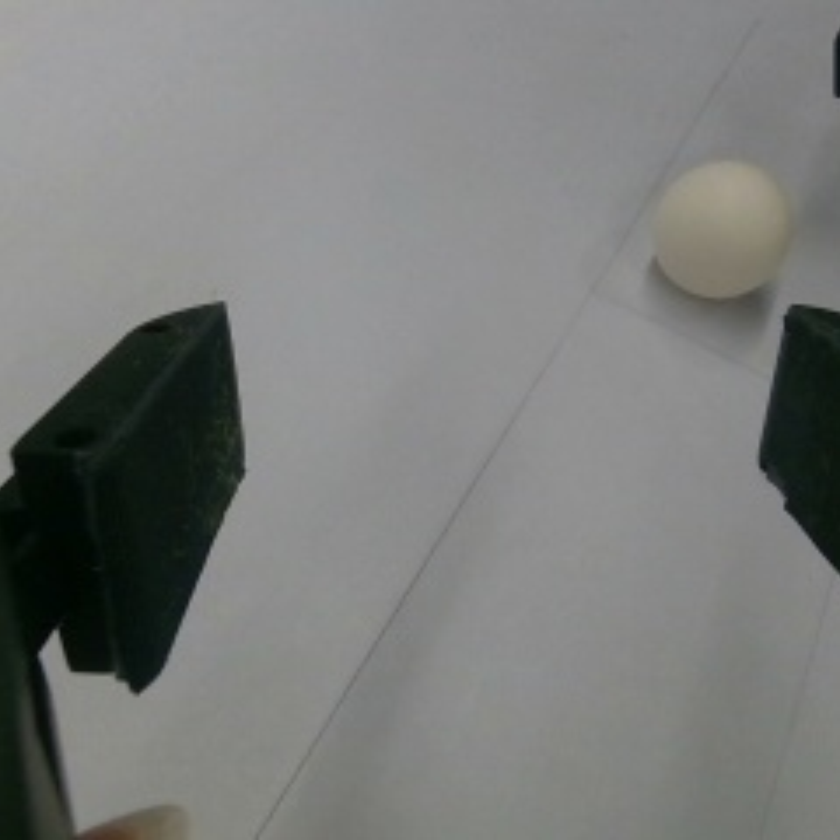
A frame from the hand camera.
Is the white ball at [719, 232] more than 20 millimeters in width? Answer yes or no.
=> yes
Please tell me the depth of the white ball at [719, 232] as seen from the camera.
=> 21.3 centimeters from the camera.
